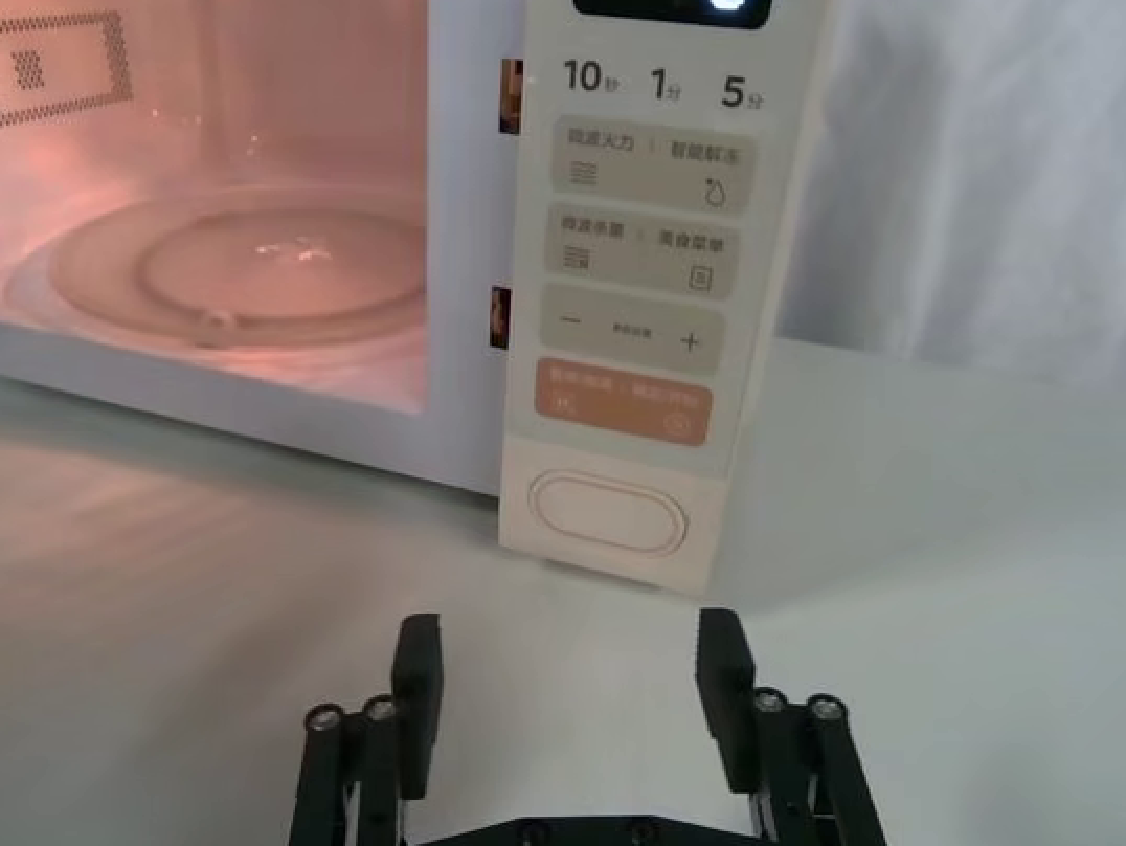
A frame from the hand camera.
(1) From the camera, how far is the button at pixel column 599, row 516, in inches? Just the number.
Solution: 11.8
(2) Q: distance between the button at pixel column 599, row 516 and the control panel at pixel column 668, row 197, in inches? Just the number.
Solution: 4.7
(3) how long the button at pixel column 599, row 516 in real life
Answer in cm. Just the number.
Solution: 5.8
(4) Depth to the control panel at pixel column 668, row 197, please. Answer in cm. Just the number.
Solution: 24.2
